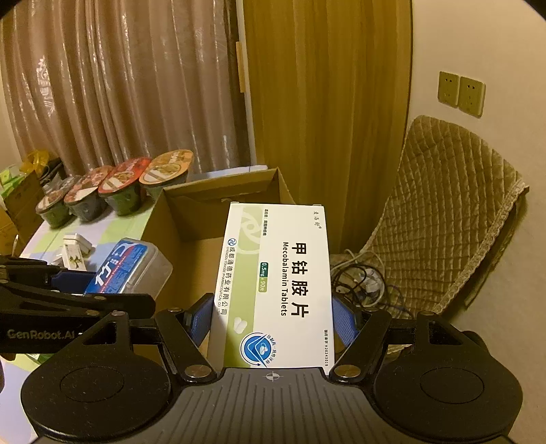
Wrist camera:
- Next, the distance between the white Mecobalamin tablet carton at (276,279) and point (374,189). In centimetres, please. Format: JSON
- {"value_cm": 83.2}
- Looking at this photo, what's the depth of the white Mecobalamin tablet carton at (276,279) in centimetres? Format: JSON
- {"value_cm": 14.1}
- Compared with point (216,82), is point (137,393) farther from the camera? Format: JSON
- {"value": false}
- Can you tell me which is farther away, point (447,315) or point (374,189)? Format: JSON
- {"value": "point (374,189)"}
- How far from point (299,207) is point (426,202) in centimetres? Format: JSON
- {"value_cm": 58.2}
- Can you tell how far point (170,144) is from the camera in centimetres? Format: JSON
- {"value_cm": 148.3}
